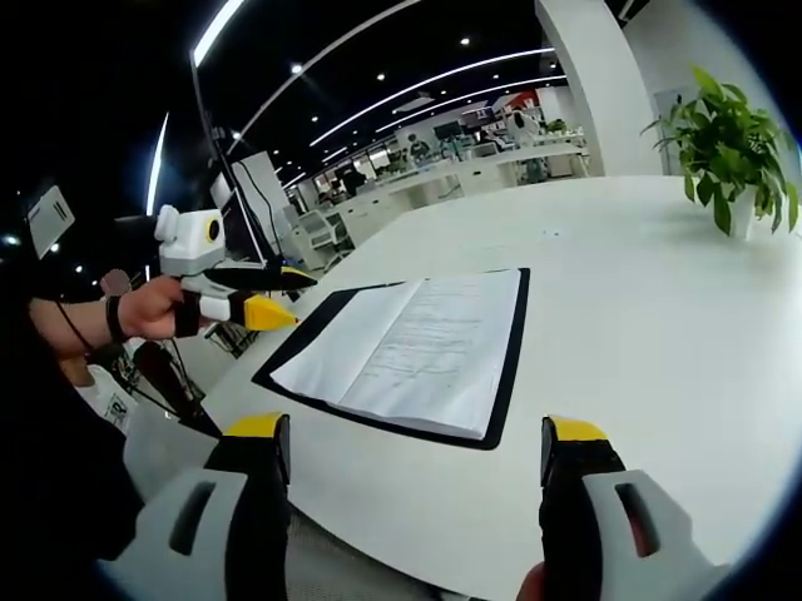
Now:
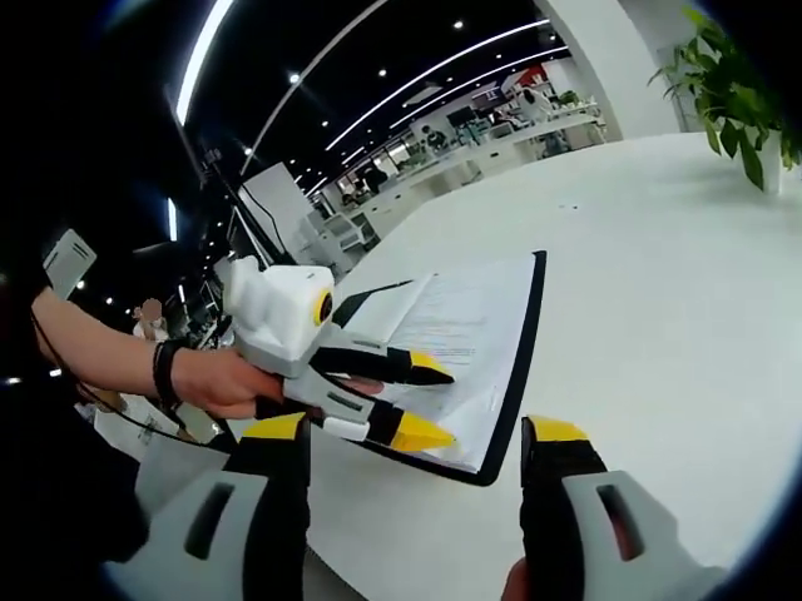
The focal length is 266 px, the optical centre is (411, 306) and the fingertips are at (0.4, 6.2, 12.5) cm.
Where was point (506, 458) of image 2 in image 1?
[505, 430]
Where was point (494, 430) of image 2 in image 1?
[493, 407]
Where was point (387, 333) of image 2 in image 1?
[385, 325]
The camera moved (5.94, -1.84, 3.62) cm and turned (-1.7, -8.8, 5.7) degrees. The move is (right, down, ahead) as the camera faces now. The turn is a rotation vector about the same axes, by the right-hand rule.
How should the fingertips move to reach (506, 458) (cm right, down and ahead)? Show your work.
In image 1: (505, 430)
Lens distortion: significant, but it mostly cancels in the depth
Corrected for the turn = (505, 430) rotated by (1.7, 8.8, -5.7) degrees = (565, 417)
Shift in x = 565 - 506 = 59 px
Pixels from centre = 565 - 411 = 154 px
Depth = (focal length * move right - pixels from centre * move ahead) / shift = (266 * 5.94 - 154 * 3.62) / 59 = (1580.04 - 557.48) / 59 = 1022.56 / 59 = 17.3 cm
Right of the camera ≈ 7.5 cm
Down from the camera ≈ 11.9 cm
Offset = (right, down, depth) - fingertips = (7.5, 11.9, 17.3) - (0.4, 6.2, 12.5) = (7.1, 5.7, 4.8) cm
Between the fingers? no
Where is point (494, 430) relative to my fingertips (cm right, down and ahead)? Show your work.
In image 1: (493, 407)
Lens distortion: significant, but it mostly cancels in the depth
Corrected for the turn = (493, 407) rotated by (1.7, 8.8, -5.7) degrees = (549, 393)
Shift in x = 549 - 494 = 55 px
Pixels from centre = 549 - 411 = 138 px
Depth = (focal length * move right - pixels from centre * move ahead) / shift = (266 * 5.94 - 138 * 3.62) / 55 = (1580.04 - 499.56) / 55 = 1080.48 / 55 = 19.6 cm
Right of the camera ≈ 6.9 cm
Down from the camera ≈ 10.3 cm
Offset = (right, down, depth) - fingertips = (6.9, 10.3, 19.6) - (0.4, 6.2, 12.5) = (6.5, 4.1, 7.1) cm
Between the fingers? no
